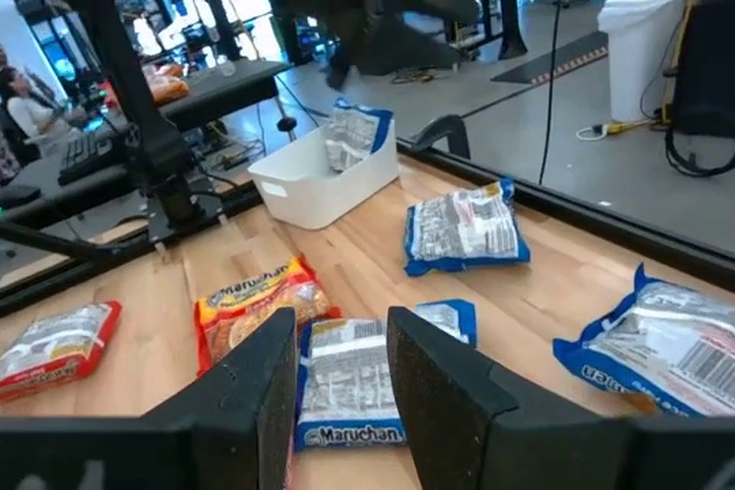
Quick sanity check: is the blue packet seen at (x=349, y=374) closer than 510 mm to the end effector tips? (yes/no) yes
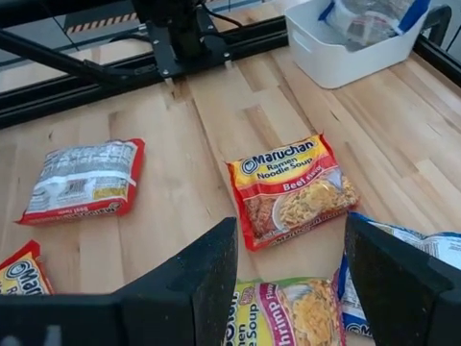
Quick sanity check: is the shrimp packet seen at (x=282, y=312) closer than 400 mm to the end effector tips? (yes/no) yes
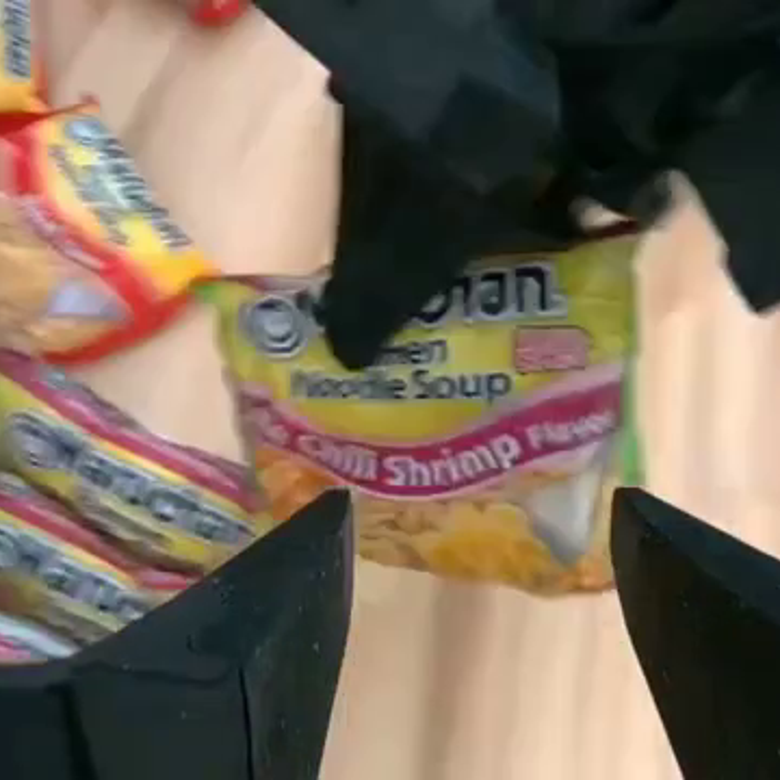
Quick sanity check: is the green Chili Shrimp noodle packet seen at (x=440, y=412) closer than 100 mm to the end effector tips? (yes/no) yes
